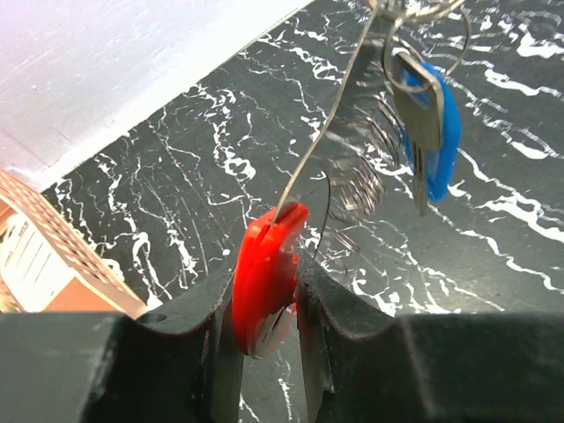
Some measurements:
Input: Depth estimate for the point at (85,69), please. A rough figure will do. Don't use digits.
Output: four hundred twenty millimetres
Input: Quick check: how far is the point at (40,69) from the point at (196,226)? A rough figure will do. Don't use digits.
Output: two hundred seventy-one millimetres
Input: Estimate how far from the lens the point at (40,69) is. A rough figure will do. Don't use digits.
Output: three hundred ninety-six millimetres
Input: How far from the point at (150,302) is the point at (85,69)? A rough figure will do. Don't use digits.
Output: three hundred four millimetres
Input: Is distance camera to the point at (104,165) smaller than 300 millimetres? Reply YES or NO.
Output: NO
